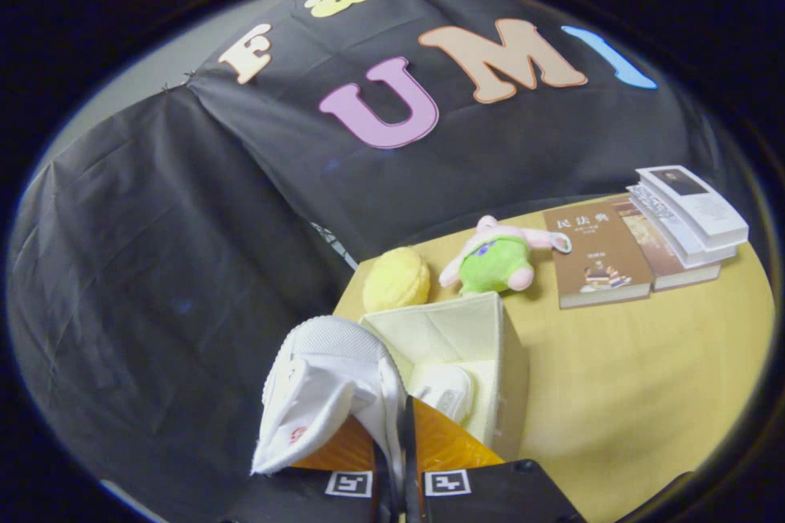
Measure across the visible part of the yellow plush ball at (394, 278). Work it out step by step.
Actual span ≈ 16.1 cm
Endpoints: (362, 284), (430, 272)
Apparent span = sqrt((430 - 362)^2 + (284 - 272)^2) = 69 px
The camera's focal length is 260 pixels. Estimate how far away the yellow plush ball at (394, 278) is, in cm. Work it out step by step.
Depth = focal length * actual span / apparent span = 260 * 16.1 / 69 = 60.7 cm
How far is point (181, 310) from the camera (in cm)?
52.6
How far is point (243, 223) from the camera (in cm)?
73.7
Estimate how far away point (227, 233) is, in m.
0.680
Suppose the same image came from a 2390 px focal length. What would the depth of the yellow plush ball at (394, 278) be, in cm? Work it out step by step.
Depth = focal length * actual span / apparent span = 2390 * 16.1 / 69 = 557.7 cm
